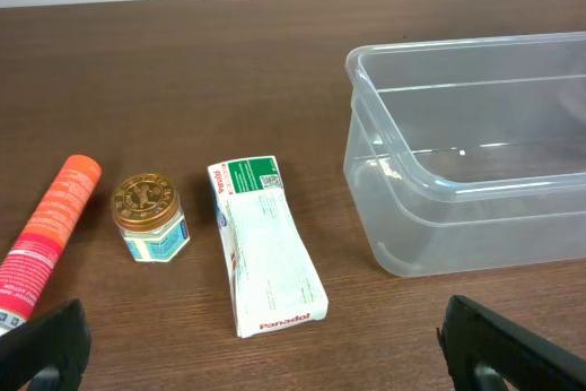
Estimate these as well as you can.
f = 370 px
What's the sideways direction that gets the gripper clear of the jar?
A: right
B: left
A
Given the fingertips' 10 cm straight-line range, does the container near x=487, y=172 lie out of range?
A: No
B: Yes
B
